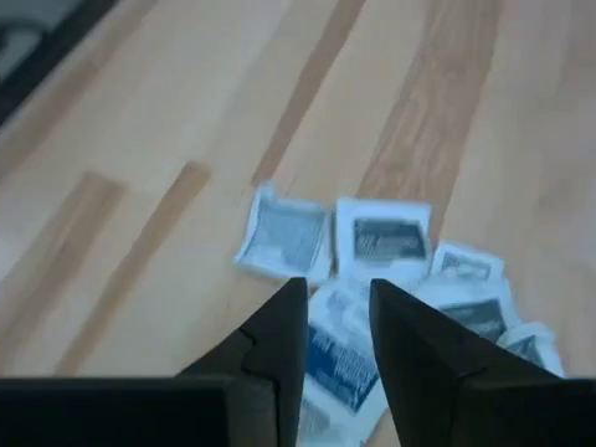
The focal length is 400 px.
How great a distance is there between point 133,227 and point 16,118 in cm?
9.5

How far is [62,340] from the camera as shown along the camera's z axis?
0.559ft

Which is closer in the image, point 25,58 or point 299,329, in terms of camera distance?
point 299,329

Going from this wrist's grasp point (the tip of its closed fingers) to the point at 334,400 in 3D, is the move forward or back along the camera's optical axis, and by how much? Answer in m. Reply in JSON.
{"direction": "forward", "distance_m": 0.057}

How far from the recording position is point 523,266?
0.640ft

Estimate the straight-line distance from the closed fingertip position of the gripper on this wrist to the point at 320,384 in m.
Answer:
0.076

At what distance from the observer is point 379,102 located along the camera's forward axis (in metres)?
0.233

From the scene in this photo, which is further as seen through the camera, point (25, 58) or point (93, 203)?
point (25, 58)

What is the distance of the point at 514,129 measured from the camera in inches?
9.06

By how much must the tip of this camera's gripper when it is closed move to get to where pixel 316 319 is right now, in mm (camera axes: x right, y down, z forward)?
(-4, 24, 70)

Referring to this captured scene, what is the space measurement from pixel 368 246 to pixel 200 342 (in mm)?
88

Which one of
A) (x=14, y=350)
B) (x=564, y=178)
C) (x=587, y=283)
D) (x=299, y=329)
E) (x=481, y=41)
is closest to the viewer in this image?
(x=299, y=329)

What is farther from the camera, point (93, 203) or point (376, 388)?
point (93, 203)

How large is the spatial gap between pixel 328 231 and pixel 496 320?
0.086m

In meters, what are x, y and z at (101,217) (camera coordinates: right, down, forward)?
(-0.095, -0.003, 0.195)

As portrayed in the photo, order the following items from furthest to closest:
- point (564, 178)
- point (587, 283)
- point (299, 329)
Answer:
point (564, 178) > point (587, 283) > point (299, 329)

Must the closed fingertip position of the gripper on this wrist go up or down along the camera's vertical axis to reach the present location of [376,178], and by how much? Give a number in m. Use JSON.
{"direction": "up", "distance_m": 0.043}

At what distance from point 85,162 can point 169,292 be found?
8.5cm

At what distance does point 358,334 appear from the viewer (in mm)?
177

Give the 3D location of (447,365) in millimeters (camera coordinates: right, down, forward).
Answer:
(23, 22, 61)

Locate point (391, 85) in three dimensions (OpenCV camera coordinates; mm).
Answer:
(56, -83, 239)

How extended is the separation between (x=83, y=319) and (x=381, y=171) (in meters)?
0.159

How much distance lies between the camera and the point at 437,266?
0.192 meters

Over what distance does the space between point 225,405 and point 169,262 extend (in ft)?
0.530

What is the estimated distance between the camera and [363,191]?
20.8 centimetres

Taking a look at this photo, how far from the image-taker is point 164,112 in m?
0.222

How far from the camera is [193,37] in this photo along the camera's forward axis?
0.247 m
